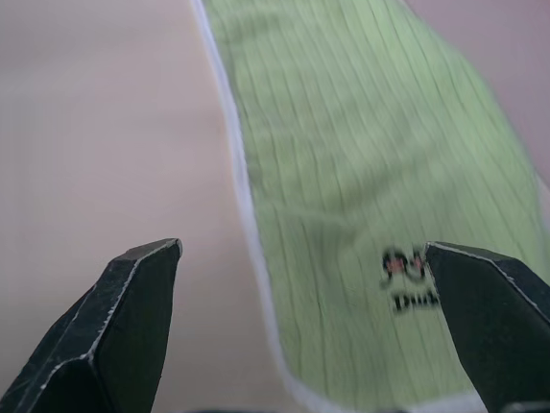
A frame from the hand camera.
Prompt: Please determine how far apart the spot at pixel (327, 250) and the towel located at (357, 190) are.
Response: It comes to 4.8cm.

Prompt: How much farther from the camera is the towel located at (357, 190) than the spot at pixel (444, 266)?
Response: Looks like 14.3cm.

Prompt: depth from camera for the spot at pixel (349, 96)
Response: It's roughly 28.3cm from the lens.

Prompt: in the picture how much farther away the spot at pixel (327, 250) is than the spot at pixel (301, 404)
Response: Depth difference is 3.9cm.

Prompt: Could you estimate how far the spot at pixel (320, 83) is from the camera?
Response: The depth is 28.4cm.

